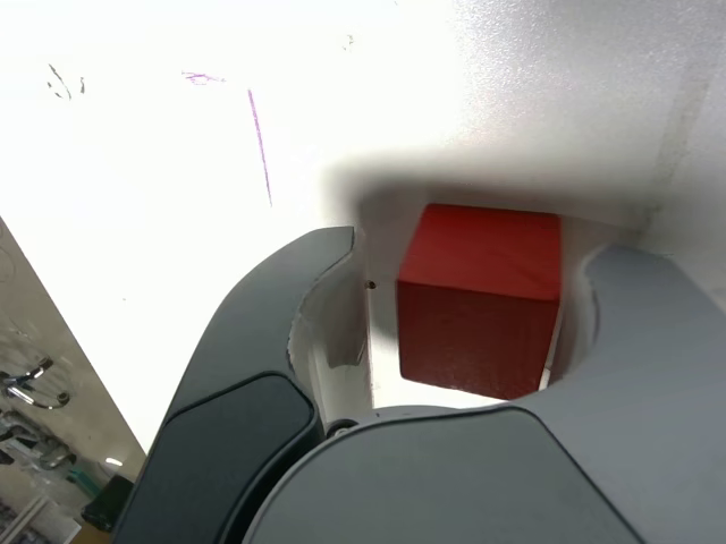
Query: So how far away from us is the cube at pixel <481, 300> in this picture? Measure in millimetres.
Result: 108 mm.
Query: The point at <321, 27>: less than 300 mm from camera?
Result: Yes.
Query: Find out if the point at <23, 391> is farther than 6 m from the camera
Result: No.
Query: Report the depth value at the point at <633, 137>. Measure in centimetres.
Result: 11.2 cm.
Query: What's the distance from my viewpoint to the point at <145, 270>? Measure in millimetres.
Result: 216 mm.
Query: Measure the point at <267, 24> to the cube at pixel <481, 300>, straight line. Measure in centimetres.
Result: 9.6 cm.
